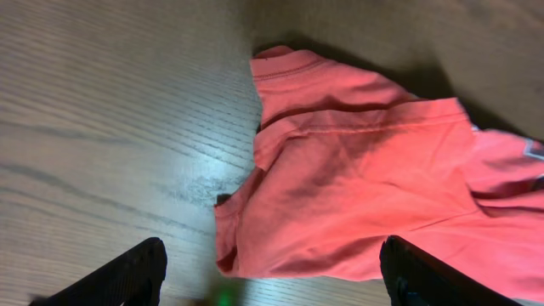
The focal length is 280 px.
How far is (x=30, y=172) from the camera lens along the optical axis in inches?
9.89

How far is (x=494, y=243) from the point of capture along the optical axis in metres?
0.286

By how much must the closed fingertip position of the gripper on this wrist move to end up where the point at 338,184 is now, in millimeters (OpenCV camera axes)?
(56, -7, 141)

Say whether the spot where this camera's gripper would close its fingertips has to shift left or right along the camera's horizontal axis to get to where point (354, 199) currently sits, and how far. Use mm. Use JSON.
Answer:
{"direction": "right", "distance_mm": 72}

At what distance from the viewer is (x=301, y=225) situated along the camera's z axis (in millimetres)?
243

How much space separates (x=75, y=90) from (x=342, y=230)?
0.265 meters

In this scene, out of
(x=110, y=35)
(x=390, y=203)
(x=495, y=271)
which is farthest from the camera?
(x=495, y=271)

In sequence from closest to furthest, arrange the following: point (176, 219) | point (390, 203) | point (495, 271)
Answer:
point (390, 203) → point (176, 219) → point (495, 271)

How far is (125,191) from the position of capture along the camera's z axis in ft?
0.856

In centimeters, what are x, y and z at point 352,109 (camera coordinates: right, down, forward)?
(6.7, -3.8, 23.6)

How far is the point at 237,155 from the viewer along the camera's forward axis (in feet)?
0.833

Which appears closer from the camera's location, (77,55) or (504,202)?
(77,55)

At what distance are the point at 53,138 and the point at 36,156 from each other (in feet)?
0.085

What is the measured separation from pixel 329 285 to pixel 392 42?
0.835ft

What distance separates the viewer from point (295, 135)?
0.775 ft

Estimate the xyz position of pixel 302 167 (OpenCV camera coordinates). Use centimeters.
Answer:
(2.4, 1.2, 23.8)

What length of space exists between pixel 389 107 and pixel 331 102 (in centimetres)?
5.0

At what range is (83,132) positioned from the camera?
9.50 inches

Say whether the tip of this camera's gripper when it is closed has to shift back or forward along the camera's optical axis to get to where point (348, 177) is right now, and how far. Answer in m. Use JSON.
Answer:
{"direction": "forward", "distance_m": 0.140}

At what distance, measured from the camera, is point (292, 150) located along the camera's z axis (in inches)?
9.31

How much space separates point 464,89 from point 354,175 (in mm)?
126

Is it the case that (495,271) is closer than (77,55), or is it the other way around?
(77,55)

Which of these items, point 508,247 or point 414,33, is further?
point 508,247

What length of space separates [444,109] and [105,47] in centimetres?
28.0

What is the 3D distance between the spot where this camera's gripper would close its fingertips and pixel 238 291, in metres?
0.243

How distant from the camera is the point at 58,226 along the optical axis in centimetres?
27.0

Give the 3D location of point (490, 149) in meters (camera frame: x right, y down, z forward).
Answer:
(0.195, -0.004, 0.245)
